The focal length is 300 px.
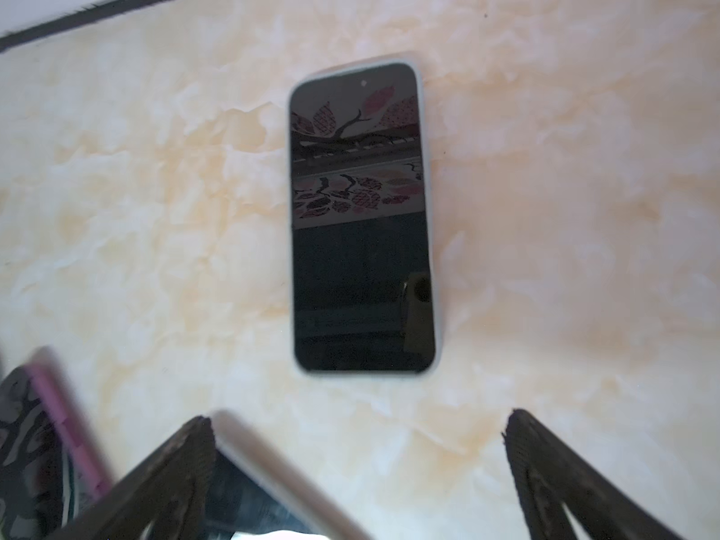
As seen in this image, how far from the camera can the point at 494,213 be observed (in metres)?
0.148

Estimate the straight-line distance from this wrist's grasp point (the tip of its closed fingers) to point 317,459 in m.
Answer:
0.077

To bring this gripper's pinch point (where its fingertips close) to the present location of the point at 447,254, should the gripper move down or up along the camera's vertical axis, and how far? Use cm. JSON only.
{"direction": "up", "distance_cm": 5.4}

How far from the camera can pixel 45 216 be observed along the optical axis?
0.208m

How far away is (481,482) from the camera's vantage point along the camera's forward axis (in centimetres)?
14.2

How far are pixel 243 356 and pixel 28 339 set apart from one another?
0.160 m

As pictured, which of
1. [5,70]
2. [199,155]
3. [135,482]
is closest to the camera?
[135,482]

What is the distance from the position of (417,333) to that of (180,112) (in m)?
0.195

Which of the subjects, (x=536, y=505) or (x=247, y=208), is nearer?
(x=536, y=505)

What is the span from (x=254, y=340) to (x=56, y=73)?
0.246m

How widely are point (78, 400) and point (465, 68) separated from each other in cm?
29.2

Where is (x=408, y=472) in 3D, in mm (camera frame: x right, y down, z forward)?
(23, 90, 148)

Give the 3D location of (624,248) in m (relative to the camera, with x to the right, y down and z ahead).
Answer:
(0.118, -0.009, 0.136)

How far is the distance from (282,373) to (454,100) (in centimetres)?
16.4

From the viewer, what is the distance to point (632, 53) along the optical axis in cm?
14.0

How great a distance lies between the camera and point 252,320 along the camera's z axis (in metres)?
0.171

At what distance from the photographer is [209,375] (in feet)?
0.568

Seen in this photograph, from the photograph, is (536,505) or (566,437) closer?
(536,505)

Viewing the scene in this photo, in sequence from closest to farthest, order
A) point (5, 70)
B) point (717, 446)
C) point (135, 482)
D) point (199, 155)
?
point (135, 482) < point (717, 446) < point (199, 155) < point (5, 70)

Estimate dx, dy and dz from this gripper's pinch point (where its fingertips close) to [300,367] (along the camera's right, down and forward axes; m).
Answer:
(-0.028, -0.001, 0.058)

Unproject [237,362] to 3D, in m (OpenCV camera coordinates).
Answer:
(-0.068, 0.048, 0.170)

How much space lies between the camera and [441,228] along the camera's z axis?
6.06 inches

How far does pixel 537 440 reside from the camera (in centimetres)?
8.2

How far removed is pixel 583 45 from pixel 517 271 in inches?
4.31

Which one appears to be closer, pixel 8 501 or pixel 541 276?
pixel 541 276

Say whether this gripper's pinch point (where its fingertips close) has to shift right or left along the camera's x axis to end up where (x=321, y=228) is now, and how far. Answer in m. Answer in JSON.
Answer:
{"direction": "left", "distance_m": 0.019}

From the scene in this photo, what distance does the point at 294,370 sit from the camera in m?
0.164
